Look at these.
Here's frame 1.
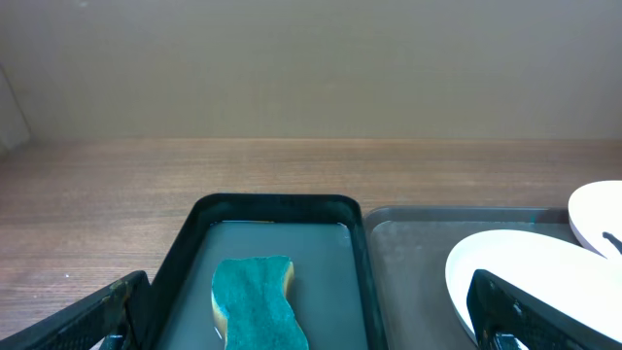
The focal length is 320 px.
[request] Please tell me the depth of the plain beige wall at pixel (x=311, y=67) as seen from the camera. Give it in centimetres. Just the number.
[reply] 55.8
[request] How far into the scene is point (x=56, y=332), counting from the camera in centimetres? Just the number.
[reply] 6.2
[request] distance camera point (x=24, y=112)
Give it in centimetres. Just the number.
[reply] 59.6
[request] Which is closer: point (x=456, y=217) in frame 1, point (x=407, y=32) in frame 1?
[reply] point (x=456, y=217) in frame 1
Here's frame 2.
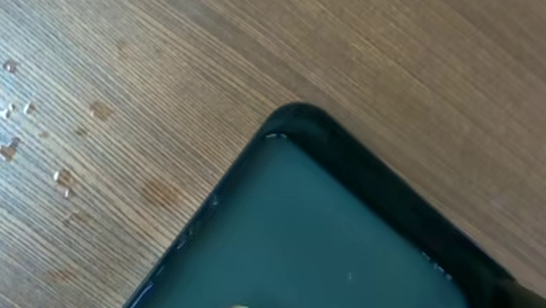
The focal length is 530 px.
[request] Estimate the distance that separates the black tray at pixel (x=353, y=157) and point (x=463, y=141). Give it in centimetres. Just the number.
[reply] 10.3
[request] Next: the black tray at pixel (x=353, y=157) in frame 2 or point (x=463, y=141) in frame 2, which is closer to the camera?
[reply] black tray at pixel (x=353, y=157) in frame 2
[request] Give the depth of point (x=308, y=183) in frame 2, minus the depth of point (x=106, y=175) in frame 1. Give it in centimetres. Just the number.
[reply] -17.6
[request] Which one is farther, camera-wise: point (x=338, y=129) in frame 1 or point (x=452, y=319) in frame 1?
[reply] point (x=338, y=129) in frame 1
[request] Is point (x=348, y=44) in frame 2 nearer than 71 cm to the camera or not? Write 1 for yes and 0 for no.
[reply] 1
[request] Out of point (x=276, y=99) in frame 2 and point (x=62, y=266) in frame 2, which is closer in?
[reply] point (x=62, y=266) in frame 2
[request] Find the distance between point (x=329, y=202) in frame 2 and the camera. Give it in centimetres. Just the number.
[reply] 31.8
